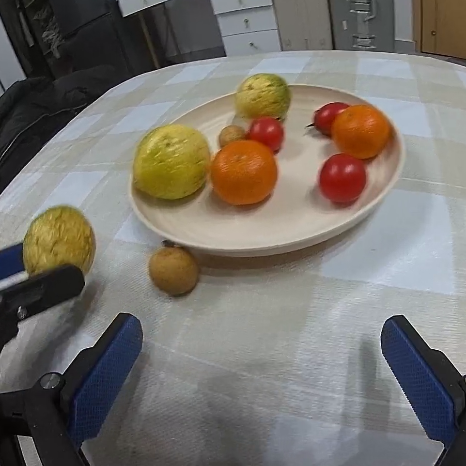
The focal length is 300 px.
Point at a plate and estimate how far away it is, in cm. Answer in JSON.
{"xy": [296, 218], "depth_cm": 18.0}
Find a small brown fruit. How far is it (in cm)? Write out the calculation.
Position in the image: (173, 268)
Endpoints: (148, 271), (199, 271)
Apparent size = 199 − 148 = 51 px
Actual size ≈ 2.7 cm
Distance = focal length × actual size / apparent size = 300 × 2.7 / 51 = 15.9 cm
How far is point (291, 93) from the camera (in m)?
0.256
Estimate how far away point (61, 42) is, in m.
1.596
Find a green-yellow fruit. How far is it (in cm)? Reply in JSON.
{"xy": [173, 156], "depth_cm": 17.5}
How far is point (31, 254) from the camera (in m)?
0.121
